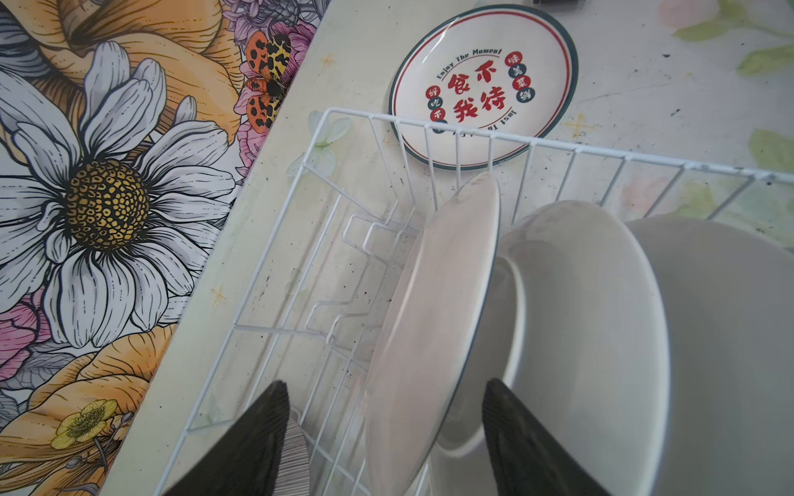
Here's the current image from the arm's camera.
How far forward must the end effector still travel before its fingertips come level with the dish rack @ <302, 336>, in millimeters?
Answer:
It's 192 mm.
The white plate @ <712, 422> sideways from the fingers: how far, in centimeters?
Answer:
Something like 10 cm right.
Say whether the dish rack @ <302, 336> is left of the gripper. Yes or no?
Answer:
Yes
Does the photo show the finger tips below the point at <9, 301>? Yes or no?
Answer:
Yes.
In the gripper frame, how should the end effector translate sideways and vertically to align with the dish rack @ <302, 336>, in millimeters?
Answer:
Move 100 mm left and 162 mm down.
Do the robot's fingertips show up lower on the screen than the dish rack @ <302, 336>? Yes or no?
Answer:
Yes.
